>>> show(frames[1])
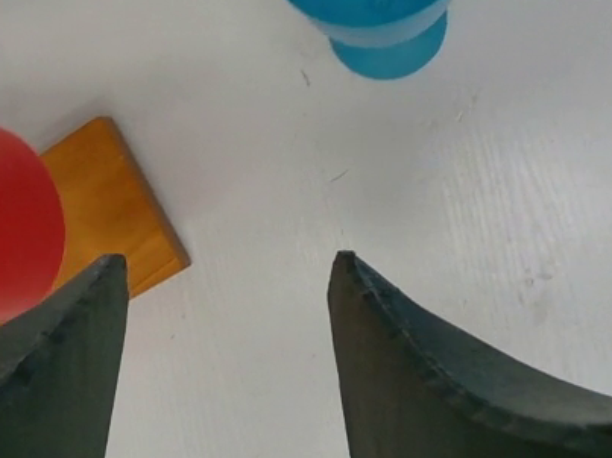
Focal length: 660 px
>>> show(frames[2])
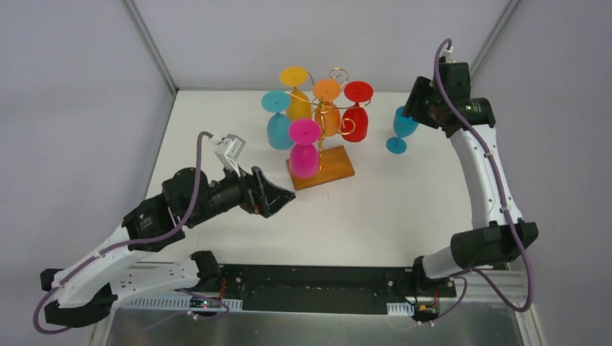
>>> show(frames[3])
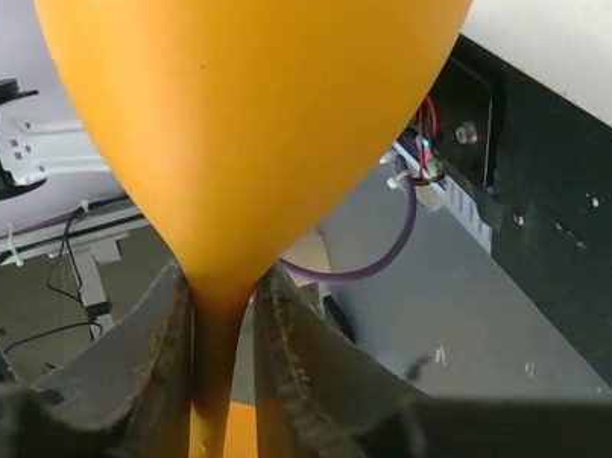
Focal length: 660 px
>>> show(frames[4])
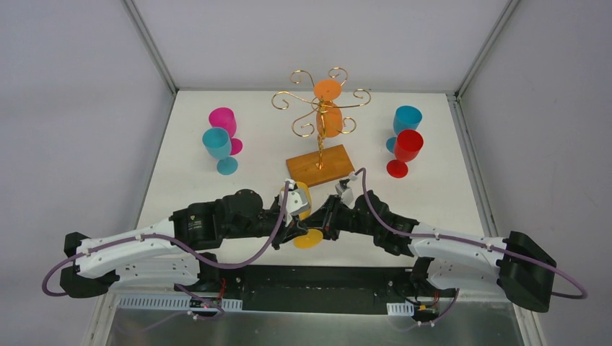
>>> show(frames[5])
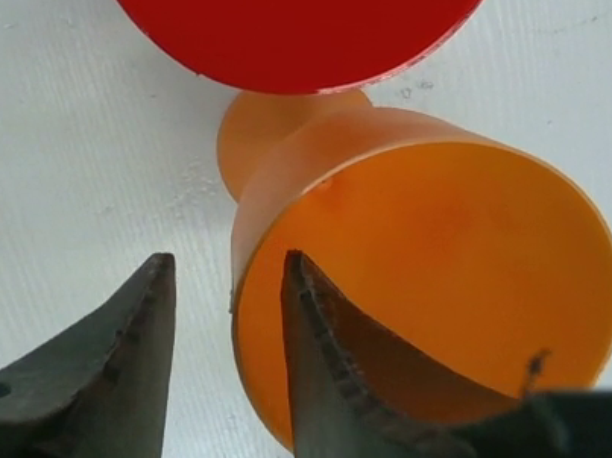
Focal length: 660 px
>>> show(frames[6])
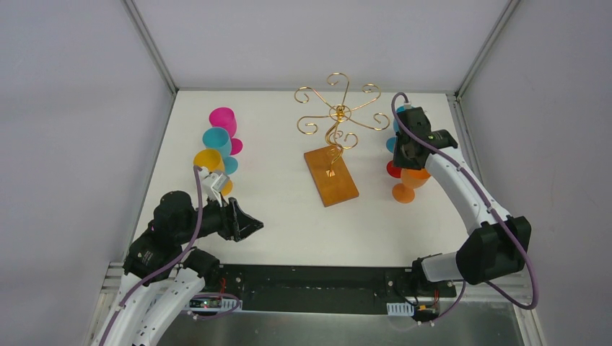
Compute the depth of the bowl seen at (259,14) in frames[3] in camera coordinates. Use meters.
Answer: around 0.082 m
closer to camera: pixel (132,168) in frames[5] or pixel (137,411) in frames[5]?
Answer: pixel (137,411) in frames[5]
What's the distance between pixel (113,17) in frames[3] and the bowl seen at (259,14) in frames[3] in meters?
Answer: around 0.020 m
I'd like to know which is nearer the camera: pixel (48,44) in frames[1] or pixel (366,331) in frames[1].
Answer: pixel (366,331) in frames[1]
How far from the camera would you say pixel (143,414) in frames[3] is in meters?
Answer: around 0.066 m
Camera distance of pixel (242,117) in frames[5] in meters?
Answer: around 0.285 m
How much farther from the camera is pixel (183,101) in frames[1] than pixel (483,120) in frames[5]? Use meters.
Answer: 0.132 m
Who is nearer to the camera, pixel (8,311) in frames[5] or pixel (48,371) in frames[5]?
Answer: pixel (48,371) in frames[5]
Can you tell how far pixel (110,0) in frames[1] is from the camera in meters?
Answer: around 0.443 m
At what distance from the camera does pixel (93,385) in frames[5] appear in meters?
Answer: around 0.074 m
